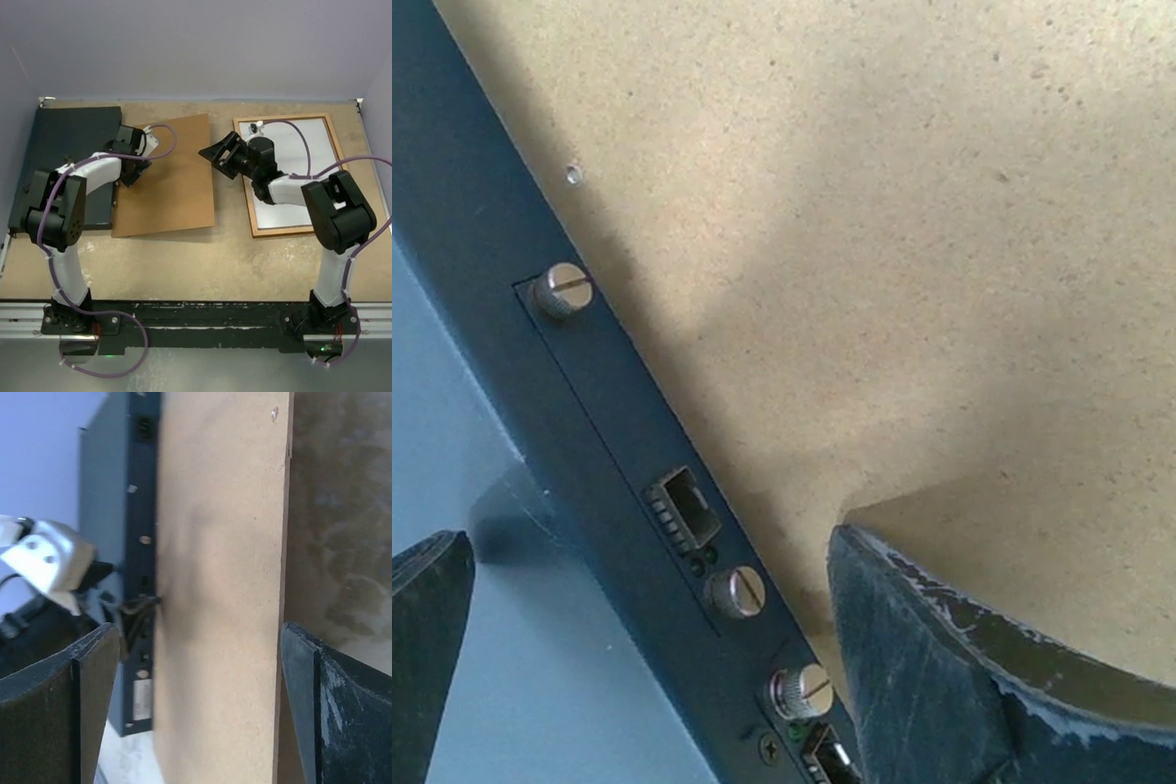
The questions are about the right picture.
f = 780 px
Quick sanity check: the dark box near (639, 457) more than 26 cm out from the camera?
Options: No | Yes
No
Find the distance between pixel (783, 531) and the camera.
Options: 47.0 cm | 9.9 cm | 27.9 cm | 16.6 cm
16.6 cm
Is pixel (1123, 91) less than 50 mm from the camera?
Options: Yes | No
No
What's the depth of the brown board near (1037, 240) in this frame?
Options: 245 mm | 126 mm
126 mm
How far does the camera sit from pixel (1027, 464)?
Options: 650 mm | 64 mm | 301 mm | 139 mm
139 mm
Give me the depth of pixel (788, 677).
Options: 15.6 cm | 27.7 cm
15.6 cm
